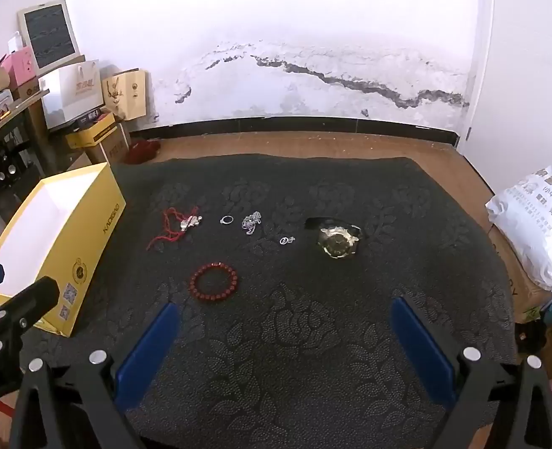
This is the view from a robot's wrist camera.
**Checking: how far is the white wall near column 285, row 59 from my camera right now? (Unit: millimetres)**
~1347 mm

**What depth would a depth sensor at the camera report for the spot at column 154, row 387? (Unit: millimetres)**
~240 mm

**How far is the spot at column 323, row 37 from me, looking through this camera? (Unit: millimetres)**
~1229 mm

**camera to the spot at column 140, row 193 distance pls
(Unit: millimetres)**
~512 mm

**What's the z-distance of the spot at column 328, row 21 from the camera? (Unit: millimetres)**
~1151 mm

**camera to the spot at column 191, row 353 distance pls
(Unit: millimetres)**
~275 mm

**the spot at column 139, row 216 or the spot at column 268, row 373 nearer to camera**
The spot at column 268, row 373

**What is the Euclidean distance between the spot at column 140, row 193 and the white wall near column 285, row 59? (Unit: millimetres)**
~1308 mm

